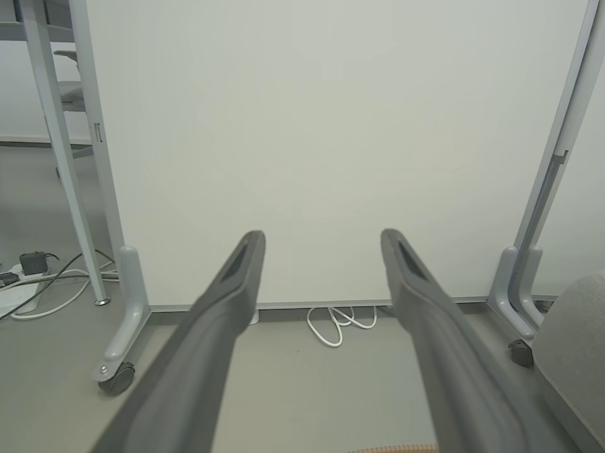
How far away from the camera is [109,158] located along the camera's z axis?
2.129 ft

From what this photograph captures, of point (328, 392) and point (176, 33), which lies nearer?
point (176, 33)

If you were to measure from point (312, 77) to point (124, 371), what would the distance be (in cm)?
71.2

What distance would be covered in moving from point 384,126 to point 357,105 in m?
0.072

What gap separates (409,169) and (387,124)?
114mm

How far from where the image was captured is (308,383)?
27.07 inches

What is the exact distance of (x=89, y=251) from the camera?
2.905 ft

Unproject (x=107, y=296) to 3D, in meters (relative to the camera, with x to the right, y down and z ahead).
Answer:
(-0.574, 0.208, 0.959)

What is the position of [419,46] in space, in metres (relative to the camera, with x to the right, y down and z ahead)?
(0.230, -0.356, 0.570)

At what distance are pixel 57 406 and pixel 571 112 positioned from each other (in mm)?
1277

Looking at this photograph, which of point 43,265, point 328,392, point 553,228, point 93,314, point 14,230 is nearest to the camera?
point 328,392

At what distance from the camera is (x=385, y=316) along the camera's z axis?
879mm

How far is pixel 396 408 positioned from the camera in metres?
0.631

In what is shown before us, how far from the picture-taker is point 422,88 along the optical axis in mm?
603

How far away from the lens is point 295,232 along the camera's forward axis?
73.2 cm

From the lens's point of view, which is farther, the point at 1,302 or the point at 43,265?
the point at 43,265

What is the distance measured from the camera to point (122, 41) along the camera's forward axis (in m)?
0.561

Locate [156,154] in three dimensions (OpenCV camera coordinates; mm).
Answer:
(-295, -148, 648)

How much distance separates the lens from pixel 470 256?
2.564 ft

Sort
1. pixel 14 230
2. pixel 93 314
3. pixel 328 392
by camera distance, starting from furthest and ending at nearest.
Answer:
pixel 14 230 > pixel 93 314 > pixel 328 392

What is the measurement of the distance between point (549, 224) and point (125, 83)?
1037 millimetres

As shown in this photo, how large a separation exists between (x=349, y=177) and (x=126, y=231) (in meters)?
0.512

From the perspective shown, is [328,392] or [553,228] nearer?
[328,392]
